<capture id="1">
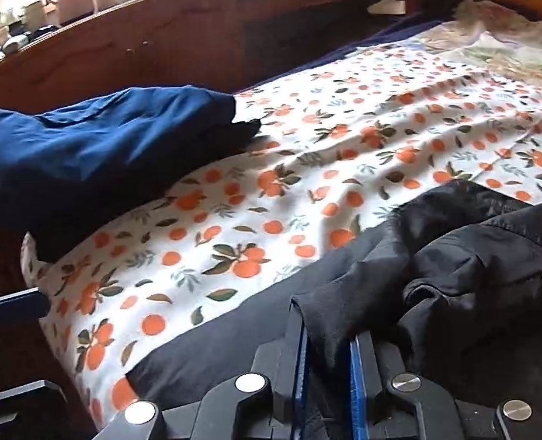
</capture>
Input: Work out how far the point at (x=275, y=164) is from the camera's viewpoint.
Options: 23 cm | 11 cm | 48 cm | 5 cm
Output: 48 cm
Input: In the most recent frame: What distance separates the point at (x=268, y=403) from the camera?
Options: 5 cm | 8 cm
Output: 8 cm
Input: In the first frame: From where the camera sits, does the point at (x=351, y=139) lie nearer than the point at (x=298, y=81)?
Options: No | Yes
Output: Yes
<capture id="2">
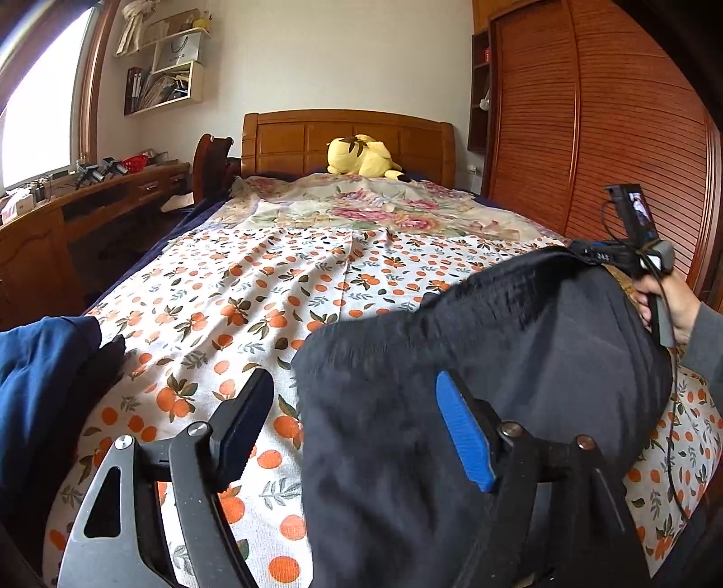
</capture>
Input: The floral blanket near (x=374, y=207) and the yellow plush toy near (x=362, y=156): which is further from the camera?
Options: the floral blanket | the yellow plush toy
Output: the yellow plush toy
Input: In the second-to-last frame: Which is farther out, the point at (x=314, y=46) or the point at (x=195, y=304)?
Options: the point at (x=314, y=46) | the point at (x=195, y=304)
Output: the point at (x=314, y=46)
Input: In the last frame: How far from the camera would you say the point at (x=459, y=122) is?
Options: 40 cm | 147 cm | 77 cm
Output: 147 cm
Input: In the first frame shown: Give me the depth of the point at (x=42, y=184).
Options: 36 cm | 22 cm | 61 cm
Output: 36 cm
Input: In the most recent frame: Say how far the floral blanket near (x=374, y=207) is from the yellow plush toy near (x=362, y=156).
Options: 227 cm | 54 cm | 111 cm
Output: 54 cm
